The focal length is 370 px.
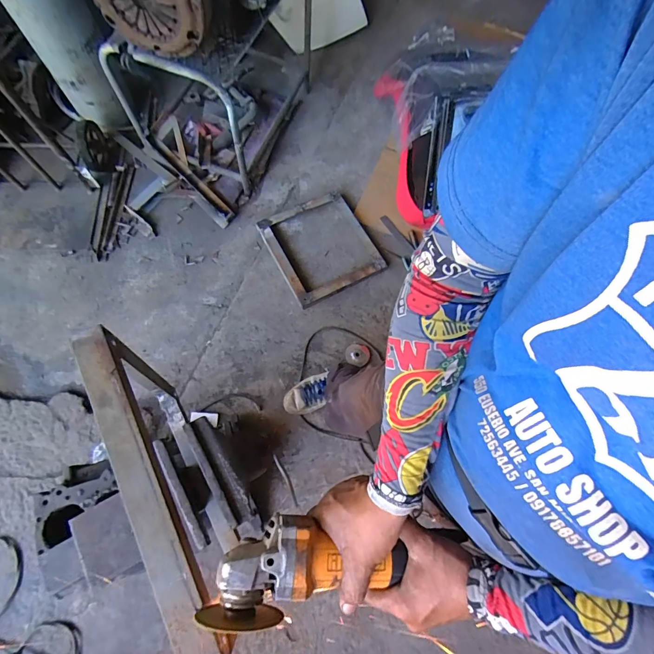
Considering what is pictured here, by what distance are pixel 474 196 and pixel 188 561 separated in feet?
1.424

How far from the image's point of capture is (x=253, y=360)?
132.7 centimetres

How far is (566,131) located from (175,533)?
0.472 meters

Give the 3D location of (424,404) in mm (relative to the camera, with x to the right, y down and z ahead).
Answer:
(88, 70, 334)

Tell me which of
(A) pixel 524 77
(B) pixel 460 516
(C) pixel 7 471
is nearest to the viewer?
(A) pixel 524 77

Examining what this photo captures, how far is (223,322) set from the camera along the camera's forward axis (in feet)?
4.521

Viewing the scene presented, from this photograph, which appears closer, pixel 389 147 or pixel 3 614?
pixel 3 614

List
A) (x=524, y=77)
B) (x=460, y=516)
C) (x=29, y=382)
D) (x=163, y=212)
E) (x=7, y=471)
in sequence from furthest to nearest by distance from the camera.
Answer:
(x=163, y=212) > (x=29, y=382) > (x=7, y=471) > (x=460, y=516) > (x=524, y=77)

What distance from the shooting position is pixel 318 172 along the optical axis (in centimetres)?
160.5

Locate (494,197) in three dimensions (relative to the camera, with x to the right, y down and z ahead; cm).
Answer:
(10.6, -8.2, 23.6)

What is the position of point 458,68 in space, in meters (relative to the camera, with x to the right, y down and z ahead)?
(0.447, -0.878, 1.263)

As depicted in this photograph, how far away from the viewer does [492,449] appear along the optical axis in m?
0.286

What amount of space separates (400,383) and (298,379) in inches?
39.09

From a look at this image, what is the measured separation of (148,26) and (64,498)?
4.123ft

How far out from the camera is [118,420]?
0.425 metres

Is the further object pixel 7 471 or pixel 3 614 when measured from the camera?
pixel 7 471

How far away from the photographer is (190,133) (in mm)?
1598

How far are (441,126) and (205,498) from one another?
1.256m

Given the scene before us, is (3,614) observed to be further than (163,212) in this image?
No

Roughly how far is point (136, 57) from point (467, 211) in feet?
4.703

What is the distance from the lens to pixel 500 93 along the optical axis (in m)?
0.226

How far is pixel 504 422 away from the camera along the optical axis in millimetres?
277

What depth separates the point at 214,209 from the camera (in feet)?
4.972
